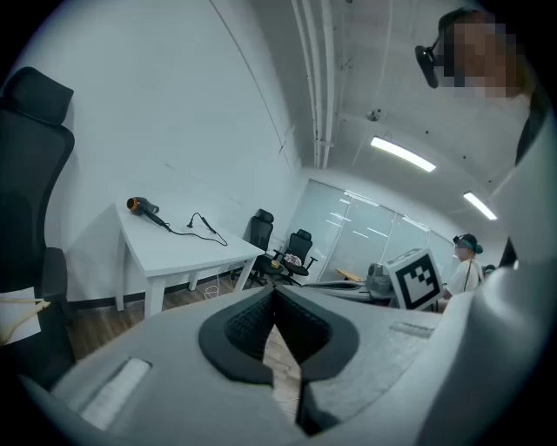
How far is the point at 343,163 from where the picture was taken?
9.631 ft

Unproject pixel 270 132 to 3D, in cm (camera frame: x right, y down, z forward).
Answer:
(-8.6, -113.4, 148.4)

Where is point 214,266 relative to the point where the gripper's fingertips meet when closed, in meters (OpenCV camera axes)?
(-0.282, 0.145, 0.418)

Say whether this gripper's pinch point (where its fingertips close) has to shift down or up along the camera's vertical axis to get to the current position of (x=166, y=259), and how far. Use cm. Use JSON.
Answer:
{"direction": "down", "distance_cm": 6.5}

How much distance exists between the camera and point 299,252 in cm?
265.9

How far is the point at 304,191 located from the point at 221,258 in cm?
284.6

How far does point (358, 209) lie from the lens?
2.766m

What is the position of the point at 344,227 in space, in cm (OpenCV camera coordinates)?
(152.4, 13.5, 278.8)

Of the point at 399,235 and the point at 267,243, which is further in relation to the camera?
the point at 399,235

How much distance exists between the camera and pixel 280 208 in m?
2.862

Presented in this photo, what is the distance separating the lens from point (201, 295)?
1.177 meters

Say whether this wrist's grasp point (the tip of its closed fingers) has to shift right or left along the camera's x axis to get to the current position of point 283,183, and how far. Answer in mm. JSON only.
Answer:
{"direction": "right", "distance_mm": 113}

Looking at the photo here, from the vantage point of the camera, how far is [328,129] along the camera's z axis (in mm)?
1844

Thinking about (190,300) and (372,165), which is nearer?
(190,300)

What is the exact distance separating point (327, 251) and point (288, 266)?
3.535 ft

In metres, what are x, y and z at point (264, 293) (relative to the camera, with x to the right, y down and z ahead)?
(-0.010, 0.056, 0.095)

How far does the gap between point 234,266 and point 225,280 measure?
29.0cm

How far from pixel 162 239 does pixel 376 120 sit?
8.484 feet

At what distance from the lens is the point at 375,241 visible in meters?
2.570

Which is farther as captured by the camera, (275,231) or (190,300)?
(275,231)

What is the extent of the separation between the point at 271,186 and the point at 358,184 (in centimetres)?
220.0

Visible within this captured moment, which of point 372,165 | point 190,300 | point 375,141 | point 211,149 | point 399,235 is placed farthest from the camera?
point 372,165

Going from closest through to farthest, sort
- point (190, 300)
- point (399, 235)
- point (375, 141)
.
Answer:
point (190, 300)
point (375, 141)
point (399, 235)

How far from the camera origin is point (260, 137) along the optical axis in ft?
4.461

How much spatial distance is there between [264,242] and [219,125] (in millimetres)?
1664

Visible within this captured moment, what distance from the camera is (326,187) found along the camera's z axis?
118.33 inches

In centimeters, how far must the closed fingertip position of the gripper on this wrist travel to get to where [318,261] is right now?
298.3
